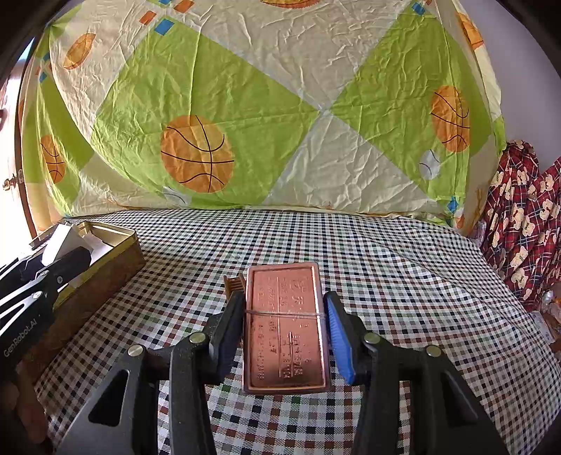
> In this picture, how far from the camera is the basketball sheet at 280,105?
~12.7 inches
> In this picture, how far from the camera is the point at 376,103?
~12.4 inches
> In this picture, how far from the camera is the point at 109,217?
~16.4 inches
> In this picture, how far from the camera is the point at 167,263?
~10.8 inches
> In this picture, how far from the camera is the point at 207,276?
~10.1 inches
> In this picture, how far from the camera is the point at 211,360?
~2.7 inches
